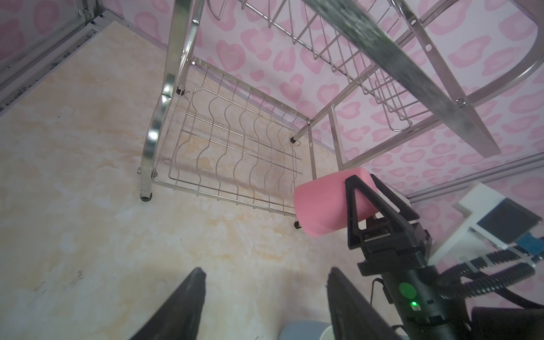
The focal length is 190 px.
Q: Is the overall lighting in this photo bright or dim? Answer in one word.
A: Dim
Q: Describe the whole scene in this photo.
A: A black robotic gripper on the right holds a pink object near a metal wire rack. The rack stands on a beige, stone-patterned surface, with a pink heart-patterned covering behind it. Two dark, blurry gripper fingers show at the bottom edge, near part of a bluish-grey object.
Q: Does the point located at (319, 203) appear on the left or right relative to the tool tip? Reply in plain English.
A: Right!
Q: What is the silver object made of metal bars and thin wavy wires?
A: A metal wire rack
